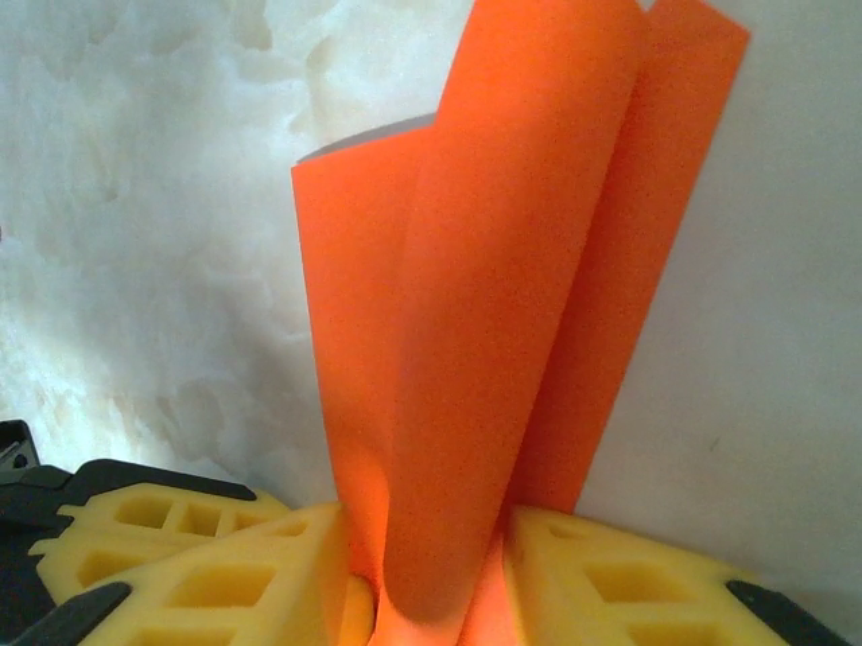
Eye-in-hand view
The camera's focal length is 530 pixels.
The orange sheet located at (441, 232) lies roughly 5.3 centimeters from the fingertips.
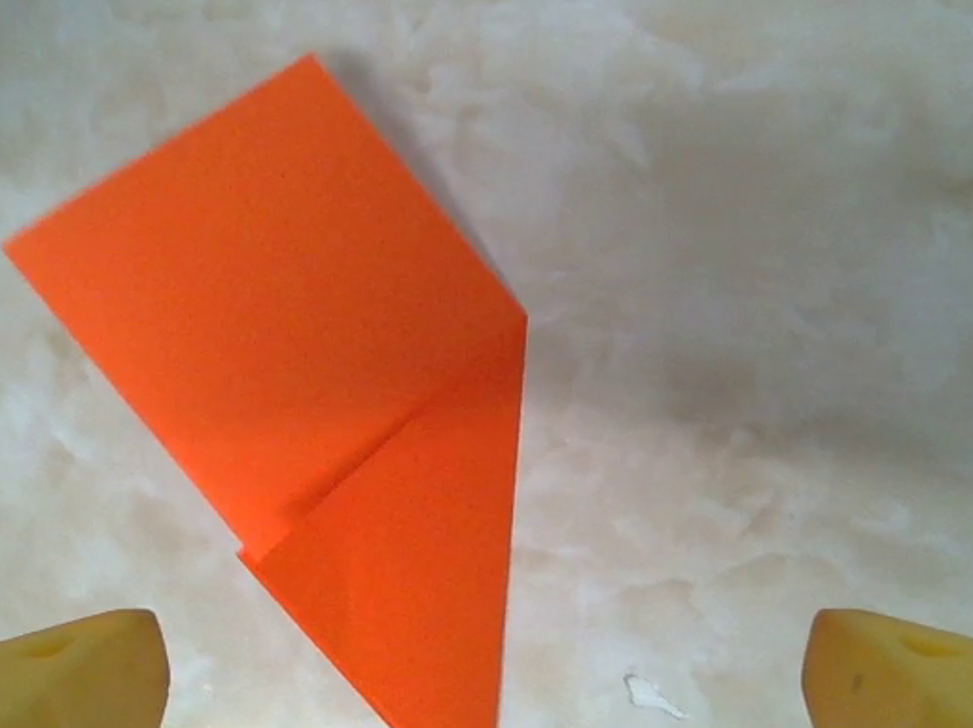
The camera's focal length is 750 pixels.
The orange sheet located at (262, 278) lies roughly 13.4 centimeters from the fingertips.
